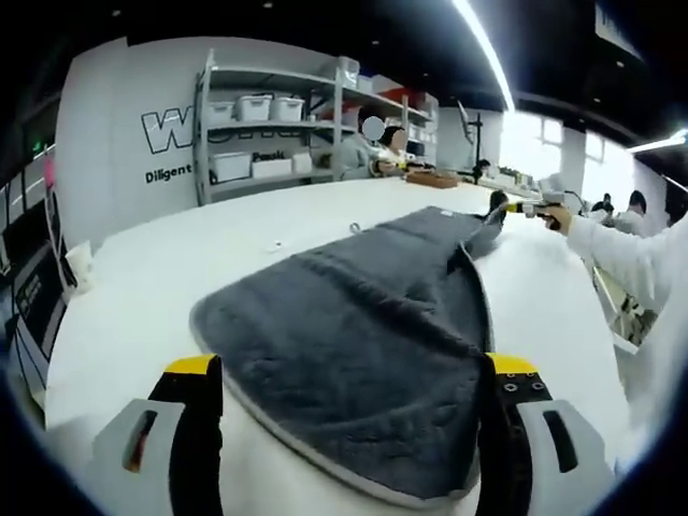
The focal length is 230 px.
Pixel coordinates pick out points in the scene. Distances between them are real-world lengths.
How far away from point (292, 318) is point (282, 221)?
36.9 cm

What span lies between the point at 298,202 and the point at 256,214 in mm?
175

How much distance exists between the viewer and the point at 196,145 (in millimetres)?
1784

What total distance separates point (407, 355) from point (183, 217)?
2.631 feet

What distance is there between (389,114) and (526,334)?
446.0 centimetres

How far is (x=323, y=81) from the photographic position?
1981 mm

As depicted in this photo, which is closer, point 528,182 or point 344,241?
point 344,241

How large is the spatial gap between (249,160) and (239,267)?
211.1 cm

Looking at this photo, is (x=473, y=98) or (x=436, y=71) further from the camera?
(x=473, y=98)

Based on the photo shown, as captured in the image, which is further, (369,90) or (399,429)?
(369,90)

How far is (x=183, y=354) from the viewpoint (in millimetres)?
168

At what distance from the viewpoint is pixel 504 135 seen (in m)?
4.459

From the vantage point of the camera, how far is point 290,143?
264.1 cm

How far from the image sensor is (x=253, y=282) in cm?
28.7

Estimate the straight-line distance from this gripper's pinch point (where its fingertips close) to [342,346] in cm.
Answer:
7.7

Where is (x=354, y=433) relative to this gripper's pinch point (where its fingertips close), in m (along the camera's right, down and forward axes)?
(0.006, 0.066, -0.005)

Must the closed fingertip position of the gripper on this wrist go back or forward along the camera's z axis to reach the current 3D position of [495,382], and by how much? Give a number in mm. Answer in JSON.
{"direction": "back", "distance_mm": 53}

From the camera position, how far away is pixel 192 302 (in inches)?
9.58

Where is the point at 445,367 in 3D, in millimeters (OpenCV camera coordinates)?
(83, 94, 168)

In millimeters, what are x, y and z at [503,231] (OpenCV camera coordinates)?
(439, -75, 537)

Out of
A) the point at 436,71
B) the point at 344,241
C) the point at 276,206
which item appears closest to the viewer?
the point at 344,241

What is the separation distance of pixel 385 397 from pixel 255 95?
2941 millimetres

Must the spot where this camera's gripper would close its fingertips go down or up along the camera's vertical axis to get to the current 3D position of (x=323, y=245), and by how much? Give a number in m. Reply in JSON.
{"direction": "up", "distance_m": 0.072}

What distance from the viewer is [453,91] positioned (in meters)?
4.022

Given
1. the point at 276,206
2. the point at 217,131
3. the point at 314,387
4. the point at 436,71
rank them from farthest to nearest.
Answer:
the point at 436,71, the point at 217,131, the point at 276,206, the point at 314,387

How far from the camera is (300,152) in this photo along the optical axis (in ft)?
9.116

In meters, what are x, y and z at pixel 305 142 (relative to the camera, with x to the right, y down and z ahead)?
(-0.576, -1.558, 2.768)
